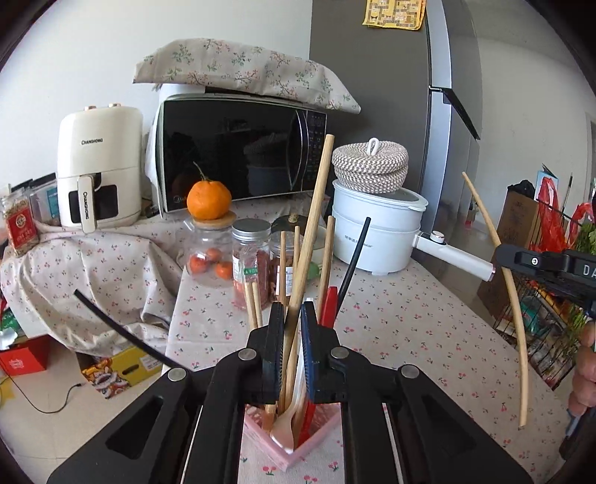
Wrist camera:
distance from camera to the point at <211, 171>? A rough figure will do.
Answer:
roughly 47 cm
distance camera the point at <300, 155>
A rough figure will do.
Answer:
roughly 59 cm
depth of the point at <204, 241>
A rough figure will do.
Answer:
roughly 40 cm
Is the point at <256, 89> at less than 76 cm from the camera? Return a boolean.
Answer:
true
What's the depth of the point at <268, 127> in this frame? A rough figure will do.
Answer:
roughly 50 cm
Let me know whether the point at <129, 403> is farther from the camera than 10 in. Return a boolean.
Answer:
true
